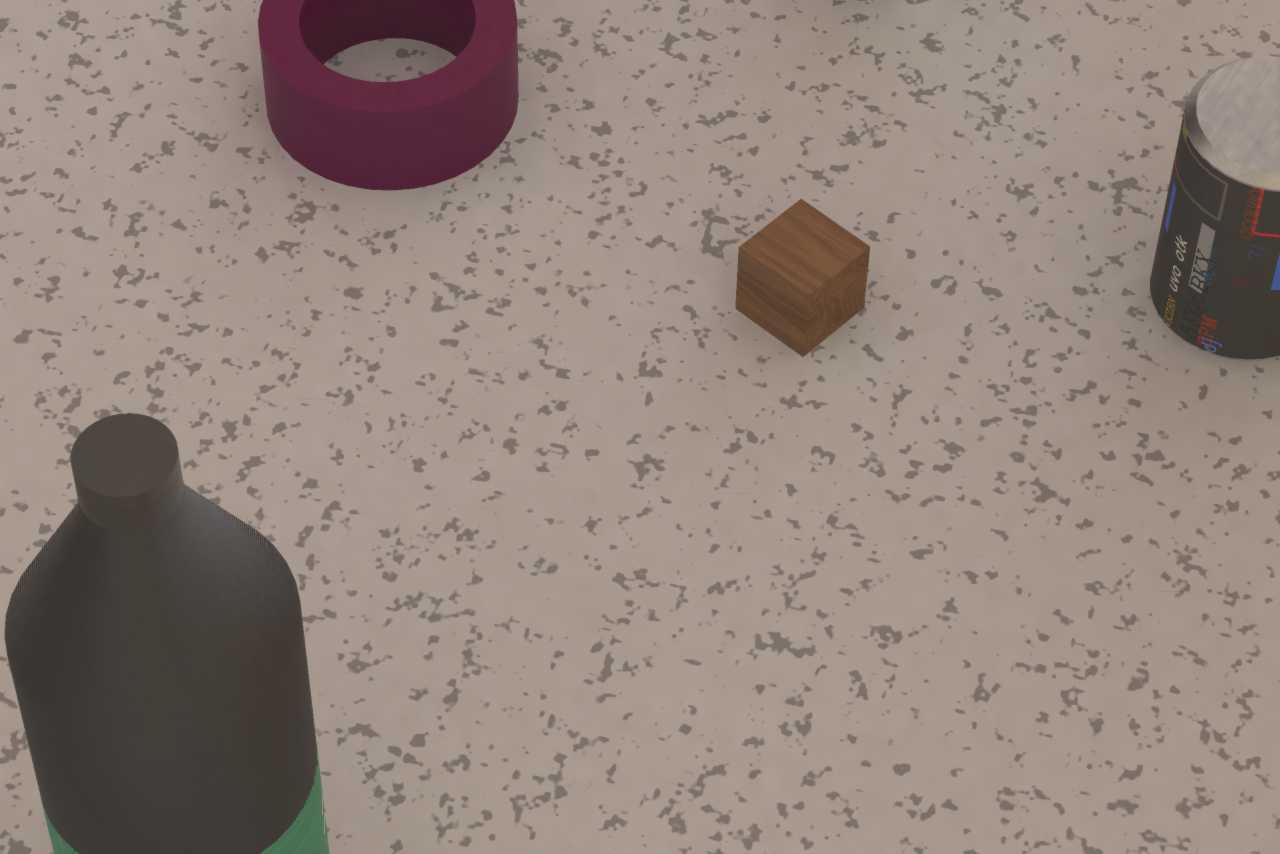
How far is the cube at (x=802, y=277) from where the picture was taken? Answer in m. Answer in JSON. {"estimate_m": 1.32}
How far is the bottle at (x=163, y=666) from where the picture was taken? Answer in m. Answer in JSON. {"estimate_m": 0.94}
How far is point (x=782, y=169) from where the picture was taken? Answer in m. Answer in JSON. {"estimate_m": 1.41}
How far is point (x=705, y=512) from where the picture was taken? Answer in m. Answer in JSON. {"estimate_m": 1.30}
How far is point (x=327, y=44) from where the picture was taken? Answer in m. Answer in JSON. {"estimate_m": 1.45}
